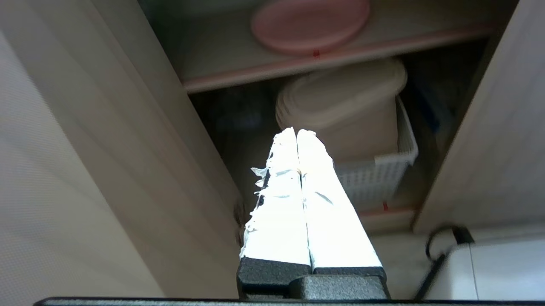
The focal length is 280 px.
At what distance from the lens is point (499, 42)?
0.291 meters

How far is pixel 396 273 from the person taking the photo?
667 millimetres

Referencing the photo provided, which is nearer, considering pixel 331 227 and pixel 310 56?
pixel 331 227

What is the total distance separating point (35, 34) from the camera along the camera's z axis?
0.197m

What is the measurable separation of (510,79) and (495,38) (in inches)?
2.26

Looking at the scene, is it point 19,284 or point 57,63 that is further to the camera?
point 57,63

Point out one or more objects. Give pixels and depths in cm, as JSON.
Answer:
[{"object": "dish", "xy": [310, 24], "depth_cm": 49.5}]

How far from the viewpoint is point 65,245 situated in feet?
0.686

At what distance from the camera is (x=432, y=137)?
618 millimetres

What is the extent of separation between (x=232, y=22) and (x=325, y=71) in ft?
0.697

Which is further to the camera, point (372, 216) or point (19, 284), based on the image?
point (372, 216)

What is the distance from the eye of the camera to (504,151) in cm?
43.9

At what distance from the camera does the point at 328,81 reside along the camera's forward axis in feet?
1.738

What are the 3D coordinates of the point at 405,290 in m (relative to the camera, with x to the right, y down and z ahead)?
(0.301, 0.312, 0.642)

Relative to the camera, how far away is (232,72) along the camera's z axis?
445 mm

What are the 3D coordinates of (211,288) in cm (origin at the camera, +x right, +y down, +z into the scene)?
(-10.4, 21.2, 44.4)

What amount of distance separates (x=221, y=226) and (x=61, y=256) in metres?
0.319

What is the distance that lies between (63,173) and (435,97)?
671 millimetres
